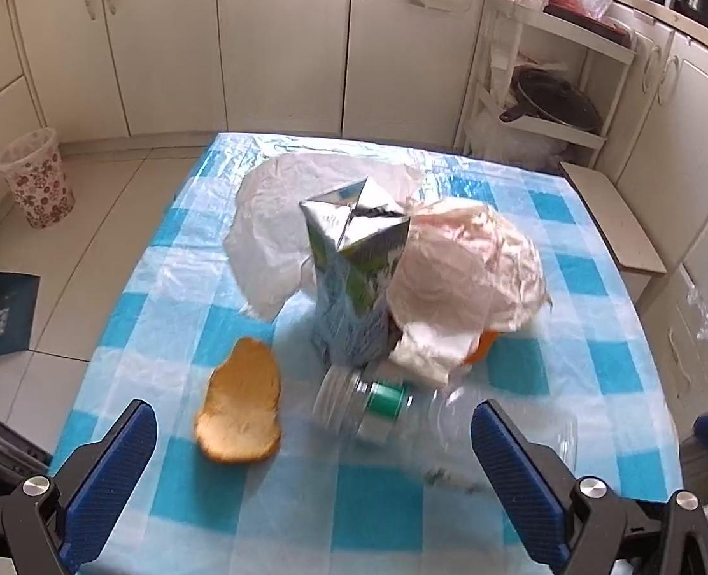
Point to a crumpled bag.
(467, 275)
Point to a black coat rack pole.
Not in view
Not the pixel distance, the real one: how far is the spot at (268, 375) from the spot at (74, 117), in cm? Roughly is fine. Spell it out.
One hundred thirty-seven centimetres
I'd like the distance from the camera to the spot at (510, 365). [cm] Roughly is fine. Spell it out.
Twenty-nine centimetres
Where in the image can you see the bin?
(37, 176)
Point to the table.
(378, 568)
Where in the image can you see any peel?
(241, 412)
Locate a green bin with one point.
Not in this picture
